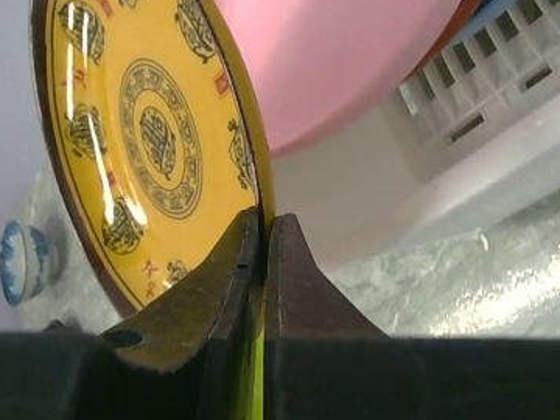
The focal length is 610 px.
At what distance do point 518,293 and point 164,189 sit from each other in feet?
0.747

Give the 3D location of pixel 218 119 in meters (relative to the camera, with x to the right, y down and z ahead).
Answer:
(-0.017, -0.025, 0.168)

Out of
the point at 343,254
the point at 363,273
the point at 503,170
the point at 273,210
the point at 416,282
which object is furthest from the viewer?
the point at 363,273

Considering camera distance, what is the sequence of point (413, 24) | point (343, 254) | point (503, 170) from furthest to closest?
point (343, 254) → point (413, 24) → point (503, 170)

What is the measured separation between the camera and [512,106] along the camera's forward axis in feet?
1.044

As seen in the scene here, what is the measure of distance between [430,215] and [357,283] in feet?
0.850

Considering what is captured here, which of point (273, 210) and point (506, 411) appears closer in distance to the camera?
point (506, 411)

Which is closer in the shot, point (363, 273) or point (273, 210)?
point (273, 210)

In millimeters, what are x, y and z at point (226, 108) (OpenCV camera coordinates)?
(-14, -27, 163)

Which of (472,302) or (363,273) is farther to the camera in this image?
(363,273)

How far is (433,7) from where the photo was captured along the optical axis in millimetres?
183

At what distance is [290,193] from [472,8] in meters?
0.138

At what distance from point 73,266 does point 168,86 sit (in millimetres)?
715

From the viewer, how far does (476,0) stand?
0.621 feet

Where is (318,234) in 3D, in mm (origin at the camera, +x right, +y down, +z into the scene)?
(18, 11, 296)

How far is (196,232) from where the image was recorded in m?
0.200

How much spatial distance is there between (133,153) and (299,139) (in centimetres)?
6.0

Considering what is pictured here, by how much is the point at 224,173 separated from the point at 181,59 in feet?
0.116

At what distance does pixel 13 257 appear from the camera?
89.3cm

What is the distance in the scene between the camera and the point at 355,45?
22.1 centimetres

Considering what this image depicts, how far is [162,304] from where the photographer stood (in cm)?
9.0

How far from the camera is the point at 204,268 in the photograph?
106 mm

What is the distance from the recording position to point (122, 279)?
0.239 m
